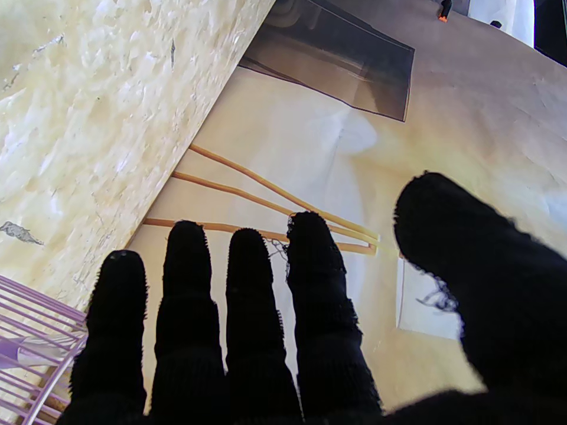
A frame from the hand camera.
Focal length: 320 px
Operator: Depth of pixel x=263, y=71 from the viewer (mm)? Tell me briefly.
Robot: Close to 693 millimetres.
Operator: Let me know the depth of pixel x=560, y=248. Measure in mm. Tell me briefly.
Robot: About 608 millimetres.
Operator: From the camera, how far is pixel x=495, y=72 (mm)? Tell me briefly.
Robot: 866 millimetres.
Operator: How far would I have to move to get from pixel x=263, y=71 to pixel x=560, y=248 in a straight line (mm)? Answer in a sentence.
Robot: They're about 674 millimetres apart.
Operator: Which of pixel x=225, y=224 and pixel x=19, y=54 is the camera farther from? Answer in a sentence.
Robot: The more distant is pixel x=225, y=224.
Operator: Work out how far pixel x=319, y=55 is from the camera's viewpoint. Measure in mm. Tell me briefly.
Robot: Estimated at 758 millimetres.
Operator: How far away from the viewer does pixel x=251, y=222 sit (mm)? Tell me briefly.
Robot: Around 513 millimetres.
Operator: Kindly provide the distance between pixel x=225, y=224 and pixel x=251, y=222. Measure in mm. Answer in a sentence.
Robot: My estimate is 41 millimetres.
